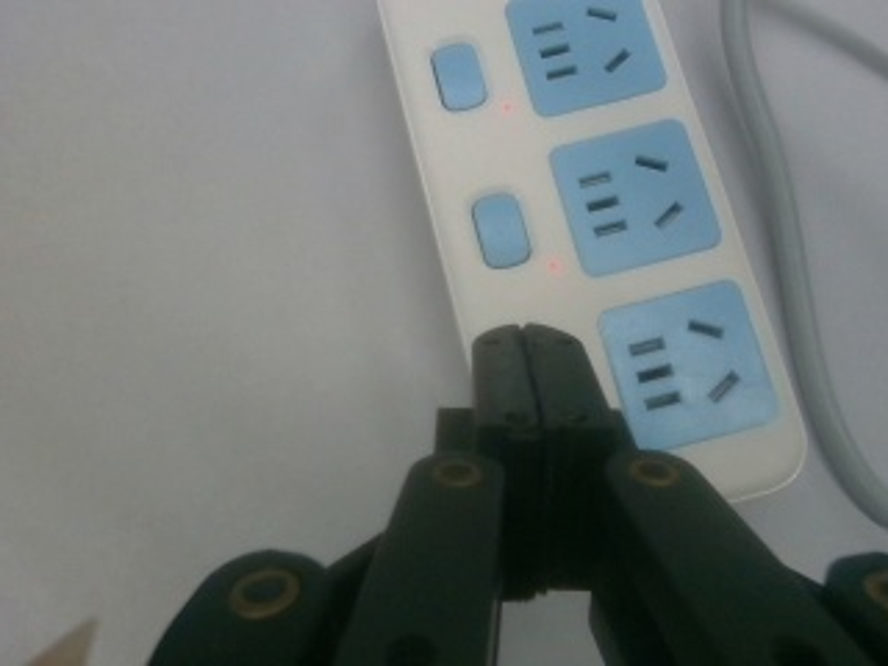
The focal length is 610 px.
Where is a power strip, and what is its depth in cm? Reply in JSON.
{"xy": [589, 242], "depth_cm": 14.2}
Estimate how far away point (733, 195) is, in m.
0.171
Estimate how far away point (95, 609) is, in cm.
16.1
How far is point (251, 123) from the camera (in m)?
0.181
